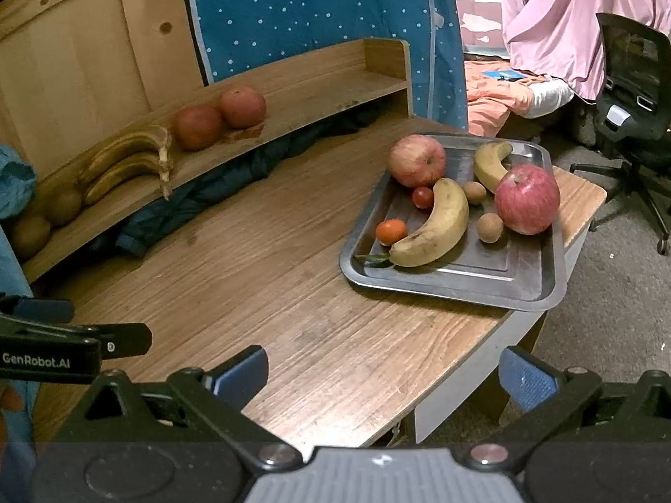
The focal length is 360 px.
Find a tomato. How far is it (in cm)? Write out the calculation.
Location: (392, 230)
Endpoints: (376, 238), (405, 224)
Apparent span = sqrt((405 - 376)**2 + (238 - 224)**2) = 32 px
Physical span ~ 3.0 cm
Depth = focal length * physical span / apparent span = 360 * 3.0 / 32 = 33.8 cm
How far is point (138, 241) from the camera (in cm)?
36.3
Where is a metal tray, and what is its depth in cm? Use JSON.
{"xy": [519, 272], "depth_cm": 31.2}
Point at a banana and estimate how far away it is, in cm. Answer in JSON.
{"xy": [443, 228], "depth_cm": 31.9}
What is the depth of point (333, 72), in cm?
55.2
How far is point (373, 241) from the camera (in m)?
0.36
